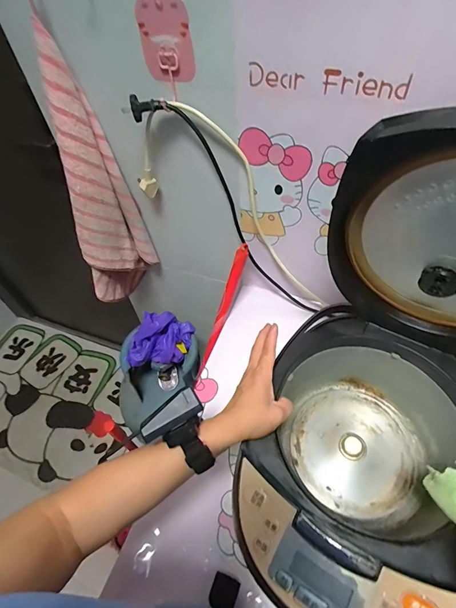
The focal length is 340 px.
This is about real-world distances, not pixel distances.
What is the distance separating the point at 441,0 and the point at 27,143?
2.082ft

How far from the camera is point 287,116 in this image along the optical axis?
0.45 m

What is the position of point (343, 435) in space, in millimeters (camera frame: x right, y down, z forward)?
(167, 190, 490)

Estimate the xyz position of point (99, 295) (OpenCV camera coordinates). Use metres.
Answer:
(-0.267, -0.017, 0.705)

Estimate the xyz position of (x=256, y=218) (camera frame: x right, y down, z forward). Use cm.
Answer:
(5.0, -14.9, 58.5)

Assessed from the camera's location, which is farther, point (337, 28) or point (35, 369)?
point (35, 369)

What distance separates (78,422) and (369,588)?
1298 millimetres

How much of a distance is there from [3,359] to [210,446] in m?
1.46

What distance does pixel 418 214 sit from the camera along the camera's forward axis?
1.160 feet

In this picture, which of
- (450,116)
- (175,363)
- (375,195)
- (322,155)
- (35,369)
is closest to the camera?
(450,116)

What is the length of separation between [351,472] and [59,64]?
0.70m

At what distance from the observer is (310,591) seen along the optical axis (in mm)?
298

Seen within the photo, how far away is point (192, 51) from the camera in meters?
0.45

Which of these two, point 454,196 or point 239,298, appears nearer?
point 454,196

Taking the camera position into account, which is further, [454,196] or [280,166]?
[280,166]

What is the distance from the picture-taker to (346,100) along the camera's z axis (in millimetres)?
409

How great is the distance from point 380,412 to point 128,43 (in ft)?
2.33

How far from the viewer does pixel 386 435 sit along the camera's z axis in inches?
19.09

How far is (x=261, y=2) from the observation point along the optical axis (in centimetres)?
37.2

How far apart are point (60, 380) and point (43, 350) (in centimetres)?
16.7

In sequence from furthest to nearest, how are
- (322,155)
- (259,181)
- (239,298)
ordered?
(239,298)
(259,181)
(322,155)

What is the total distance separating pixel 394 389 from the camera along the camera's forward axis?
1.658 ft

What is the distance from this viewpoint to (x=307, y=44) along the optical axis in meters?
0.39
